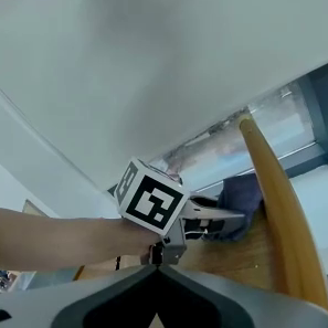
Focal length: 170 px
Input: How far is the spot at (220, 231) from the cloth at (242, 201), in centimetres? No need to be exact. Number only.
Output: 6
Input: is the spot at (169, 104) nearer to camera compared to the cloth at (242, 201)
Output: No.
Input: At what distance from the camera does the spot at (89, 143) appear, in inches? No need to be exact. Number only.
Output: 24
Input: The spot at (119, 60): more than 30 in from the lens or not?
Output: No.
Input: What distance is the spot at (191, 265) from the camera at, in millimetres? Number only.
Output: 274
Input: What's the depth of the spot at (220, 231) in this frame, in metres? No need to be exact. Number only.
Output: 0.24
